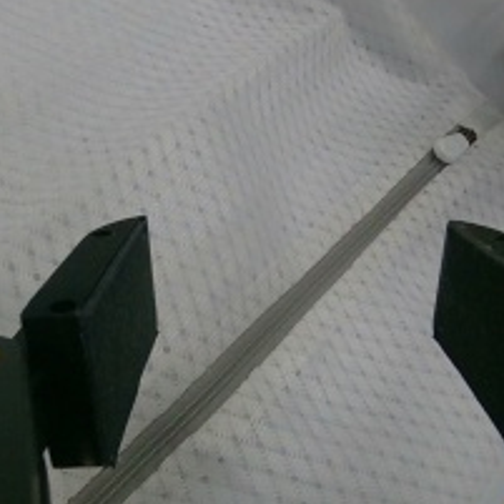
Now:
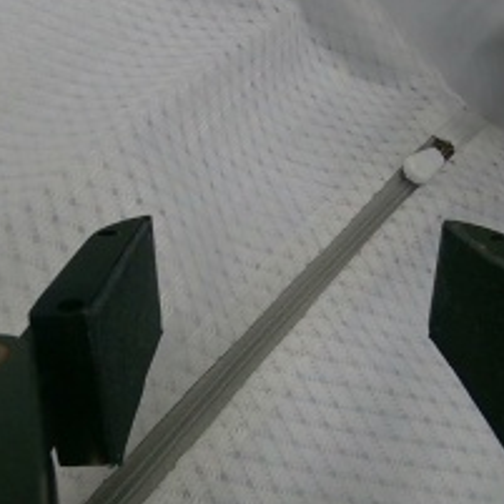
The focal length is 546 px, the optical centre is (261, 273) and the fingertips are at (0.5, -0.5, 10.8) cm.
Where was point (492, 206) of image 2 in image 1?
out of view
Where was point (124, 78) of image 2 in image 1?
[191, 72]
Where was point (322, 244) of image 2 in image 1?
[360, 214]
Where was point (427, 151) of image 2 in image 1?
[453, 136]
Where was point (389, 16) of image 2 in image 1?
[421, 23]
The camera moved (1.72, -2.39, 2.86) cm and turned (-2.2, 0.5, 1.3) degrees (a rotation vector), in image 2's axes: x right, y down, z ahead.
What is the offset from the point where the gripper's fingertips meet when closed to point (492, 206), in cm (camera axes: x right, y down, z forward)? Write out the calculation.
In image 1: out of view, so can't triangulate
Depth ~ 20.0 cm
Right of the camera = (x - centre x) * depth / focal length = (492 - 261) * 20.0 / 546 = 8.5 cm
Down from the camera = (y - centre y) * depth / focal length = (206 - 273) * 20.0 / 546 = -2.5 cm
From the fingertips = (right, down, depth) - fingertips = (8.5, -2.5, 20.0) - (0.5, -0.5, 10.8) = (8.0, -2.0, 9.2) cm
Between the fingers? no
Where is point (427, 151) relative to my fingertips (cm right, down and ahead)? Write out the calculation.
In image 1: (453, 136)
Lens distortion: small
Corrected for the turn = (453, 136) rotated by (2.2, -0.5, -1.3) degrees = (446, 110)
Shift in y = 110 - 151 = -41 px
Pixels from centre = 110 - 273 = -163 px
Depth = (focal length * move down - pixels from centre * move ahead) / shift = (546 * (-2.39) - (-163) * 2.86) / (-41) = (-1304.94 - (-466.18)) / (-41) = -838.76 / (-41) = 20.5 cm
Right of the camera = (x - centre x) * depth / focal length = (427 - 261) * 20.5 / 546 = 6.2 cm
Down from the camera = (y - centre y) * depth / focal length = (151 - 273) * 20.5 / 546 = -4.6 cm
From the fingertips = (right, down, depth) - fingertips = (6.2, -4.6, 20.5) - (0.5, -0.5, 10.8) = (5.7, -4.1, 9.7) cm
Between the fingers? no
